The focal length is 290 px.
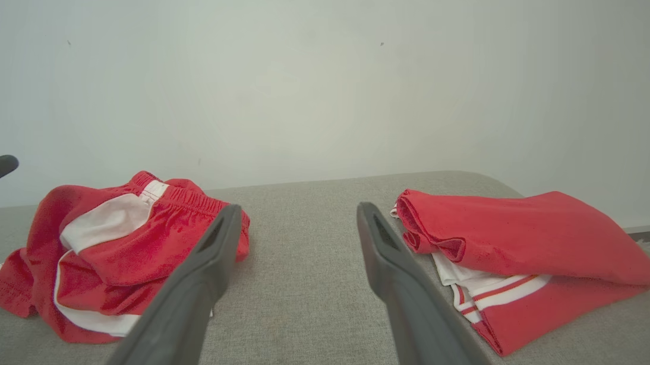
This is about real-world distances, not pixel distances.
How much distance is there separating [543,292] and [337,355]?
0.177 meters

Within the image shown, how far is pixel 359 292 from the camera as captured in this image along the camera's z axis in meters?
0.252

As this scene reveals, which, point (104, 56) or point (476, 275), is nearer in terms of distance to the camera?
point (476, 275)

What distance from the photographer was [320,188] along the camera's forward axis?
39.5cm

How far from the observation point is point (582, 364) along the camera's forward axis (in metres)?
0.207

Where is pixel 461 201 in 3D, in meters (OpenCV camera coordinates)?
(0.141, 0.020, 0.310)

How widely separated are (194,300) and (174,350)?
0.039 ft

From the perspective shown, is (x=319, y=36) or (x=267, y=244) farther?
(x=319, y=36)

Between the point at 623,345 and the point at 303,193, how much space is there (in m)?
0.317

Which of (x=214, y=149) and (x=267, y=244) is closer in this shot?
(x=267, y=244)

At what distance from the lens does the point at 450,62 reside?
50.1 centimetres

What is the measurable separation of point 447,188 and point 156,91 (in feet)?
1.739

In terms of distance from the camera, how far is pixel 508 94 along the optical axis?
525 mm

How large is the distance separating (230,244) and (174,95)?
53.7 centimetres

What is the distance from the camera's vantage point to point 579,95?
1.704 ft

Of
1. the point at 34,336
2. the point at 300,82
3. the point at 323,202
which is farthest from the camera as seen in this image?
the point at 300,82

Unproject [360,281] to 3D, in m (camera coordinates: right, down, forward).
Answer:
(0.032, 0.088, 0.262)

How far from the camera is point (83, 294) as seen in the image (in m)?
0.206

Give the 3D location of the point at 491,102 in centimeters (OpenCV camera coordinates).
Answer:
(29.7, -14.3, 53.3)

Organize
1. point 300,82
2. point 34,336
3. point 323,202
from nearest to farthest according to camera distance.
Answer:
point 34,336 < point 323,202 < point 300,82

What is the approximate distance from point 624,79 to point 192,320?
721 mm

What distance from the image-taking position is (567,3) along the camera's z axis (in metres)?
0.448

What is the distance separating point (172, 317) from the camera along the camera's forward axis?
64 mm
